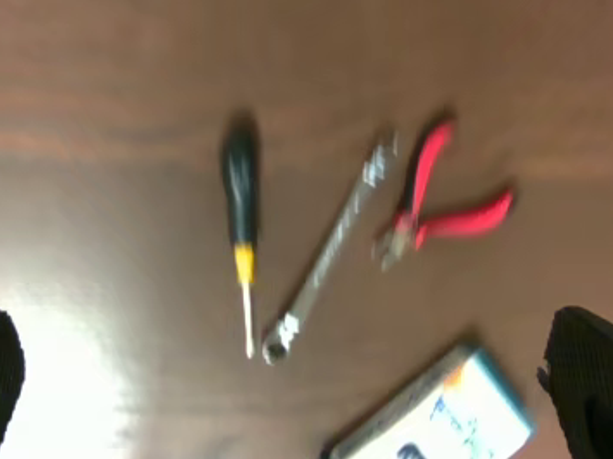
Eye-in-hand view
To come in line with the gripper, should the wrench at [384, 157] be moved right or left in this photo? left
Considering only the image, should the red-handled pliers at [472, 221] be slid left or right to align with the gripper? left
